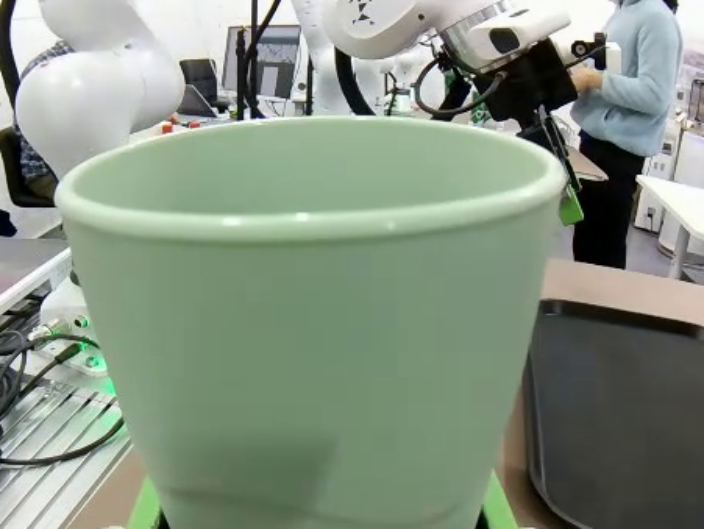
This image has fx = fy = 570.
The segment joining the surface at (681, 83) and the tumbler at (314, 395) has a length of 5.033 m.
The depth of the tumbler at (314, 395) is 0.064 m.
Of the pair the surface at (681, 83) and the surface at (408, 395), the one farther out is the surface at (681, 83).
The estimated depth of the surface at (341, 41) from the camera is 0.509 m.
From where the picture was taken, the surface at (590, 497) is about 0.338 m away.
